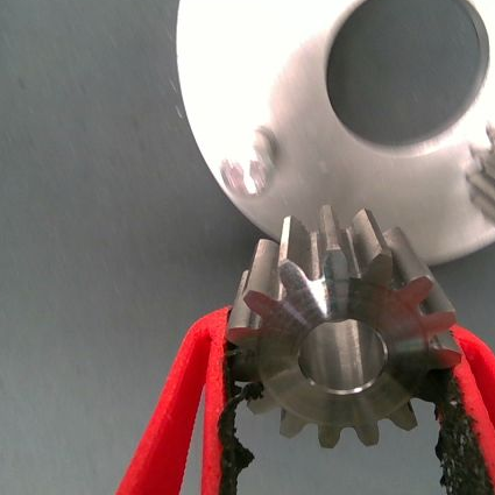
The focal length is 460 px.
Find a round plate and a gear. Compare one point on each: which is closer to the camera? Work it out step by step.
Round plate: at (268, 0), depth: about 13.6 cm
Gear: at (343, 319), depth: about 7.5 cm
Depths: 7.5 < 13.6
Answer: gear
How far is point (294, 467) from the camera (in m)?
0.227
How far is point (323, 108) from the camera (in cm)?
14.8
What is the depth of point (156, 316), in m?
0.184
